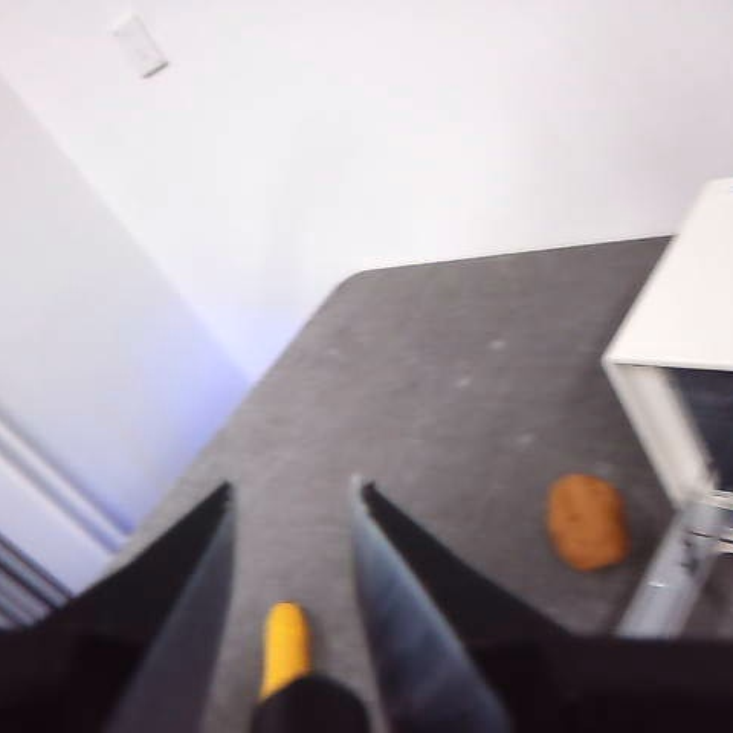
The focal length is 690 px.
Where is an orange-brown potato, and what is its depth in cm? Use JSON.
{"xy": [587, 521], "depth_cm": 56.0}
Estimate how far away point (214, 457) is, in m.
1.032
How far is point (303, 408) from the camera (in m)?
0.999
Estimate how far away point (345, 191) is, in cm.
110.0
